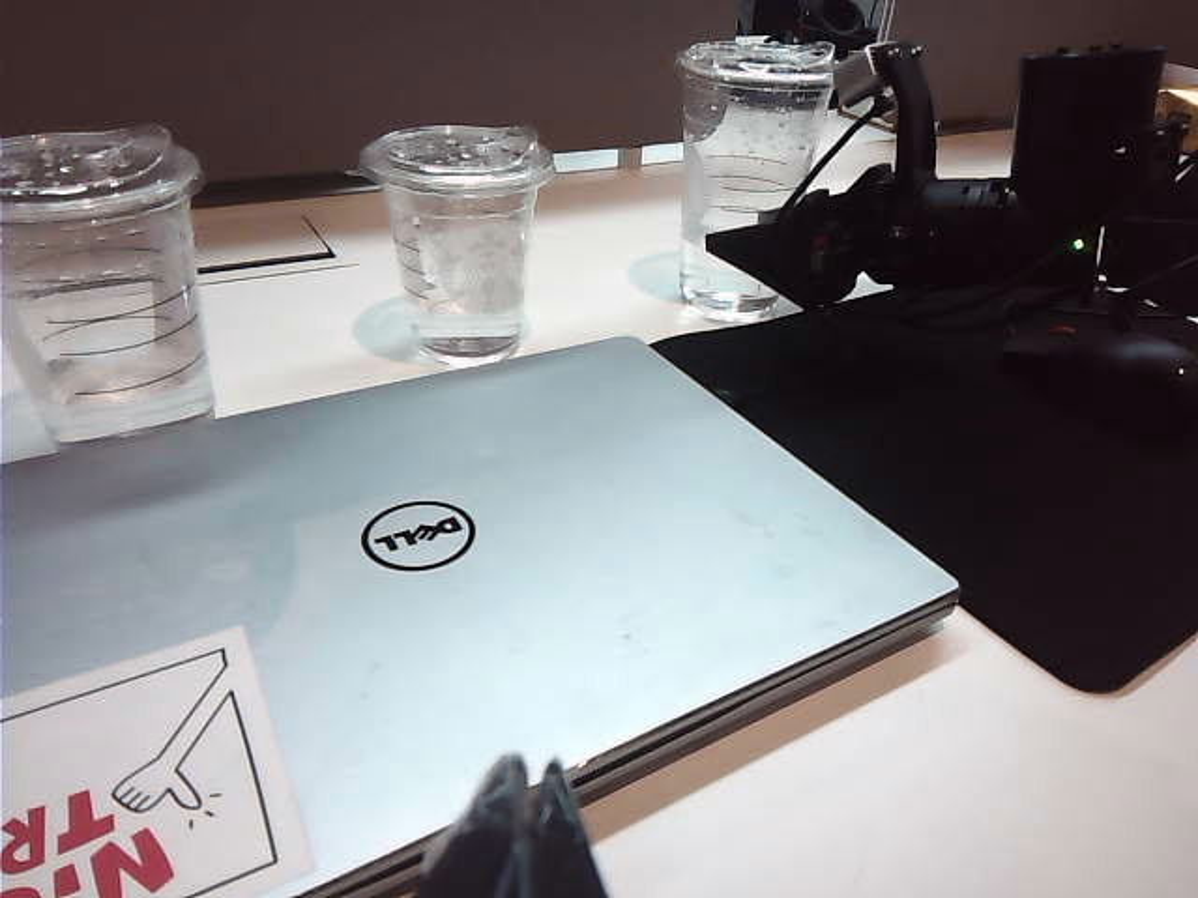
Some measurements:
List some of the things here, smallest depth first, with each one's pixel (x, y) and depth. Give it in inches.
- silver laptop: [584, 558]; 12.2 in
- clear plastic cup: [103, 332]; 13.3 in
- black mat: [1066, 521]; 14.7 in
- clear plastic cup: [461, 199]; 16.2 in
- clear plastic cup: [753, 115]; 18.3 in

